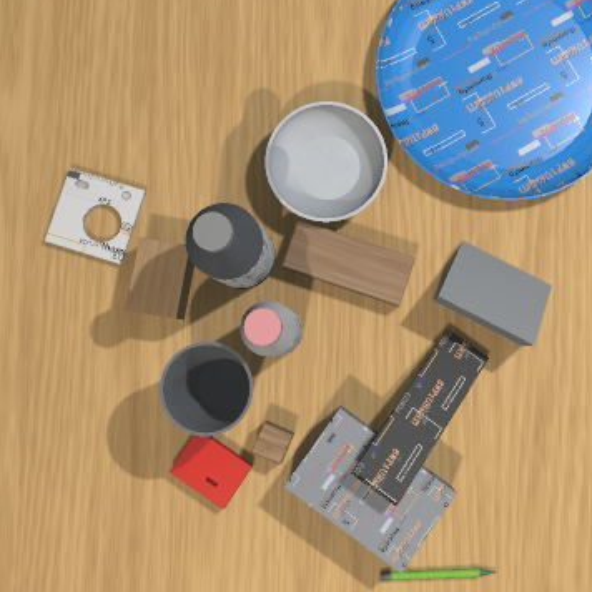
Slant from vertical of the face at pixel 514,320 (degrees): 46
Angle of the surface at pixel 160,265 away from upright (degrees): 90
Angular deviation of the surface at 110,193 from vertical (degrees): 90
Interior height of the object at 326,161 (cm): 3.0
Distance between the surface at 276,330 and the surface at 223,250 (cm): 7.9
